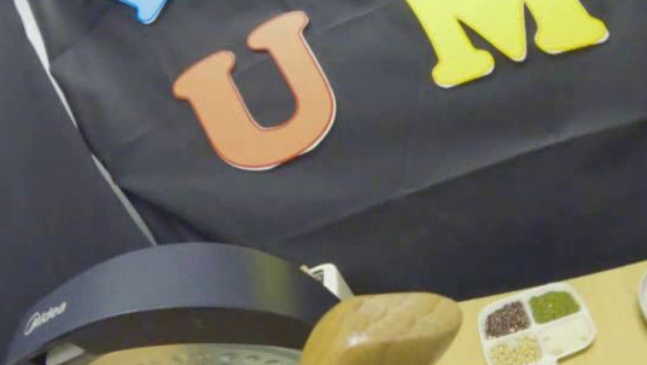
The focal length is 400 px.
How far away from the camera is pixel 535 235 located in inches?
25.16

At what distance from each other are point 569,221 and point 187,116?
30.77 inches

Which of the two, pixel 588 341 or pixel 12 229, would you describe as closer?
pixel 588 341

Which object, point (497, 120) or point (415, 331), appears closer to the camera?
point (415, 331)

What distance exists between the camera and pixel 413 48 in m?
0.635

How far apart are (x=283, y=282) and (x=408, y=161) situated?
577mm

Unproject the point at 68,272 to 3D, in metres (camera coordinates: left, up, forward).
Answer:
(0.634, -0.219, 0.778)

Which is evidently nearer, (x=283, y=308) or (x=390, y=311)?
(x=390, y=311)

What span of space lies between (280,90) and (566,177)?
554 millimetres

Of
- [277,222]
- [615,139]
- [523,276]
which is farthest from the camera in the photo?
[277,222]

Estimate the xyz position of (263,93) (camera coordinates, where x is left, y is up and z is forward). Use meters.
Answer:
(0.114, 0.198, 0.727)

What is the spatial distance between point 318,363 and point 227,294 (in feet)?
0.170

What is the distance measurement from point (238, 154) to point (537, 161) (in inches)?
22.39

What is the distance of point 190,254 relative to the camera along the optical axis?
135 millimetres

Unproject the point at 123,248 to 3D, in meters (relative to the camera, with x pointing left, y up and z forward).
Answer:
(0.457, -0.152, 0.784)

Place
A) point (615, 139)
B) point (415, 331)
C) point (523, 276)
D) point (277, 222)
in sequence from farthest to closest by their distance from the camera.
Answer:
point (277, 222), point (523, 276), point (615, 139), point (415, 331)

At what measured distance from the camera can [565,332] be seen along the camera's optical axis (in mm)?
410

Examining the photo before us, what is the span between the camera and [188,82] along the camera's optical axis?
2.434ft

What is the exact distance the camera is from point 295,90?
71.1cm

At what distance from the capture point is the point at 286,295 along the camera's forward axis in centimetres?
13.5

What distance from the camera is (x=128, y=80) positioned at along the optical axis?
2.427ft

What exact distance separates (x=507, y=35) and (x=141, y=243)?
872mm

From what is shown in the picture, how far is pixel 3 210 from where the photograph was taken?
2.342 feet
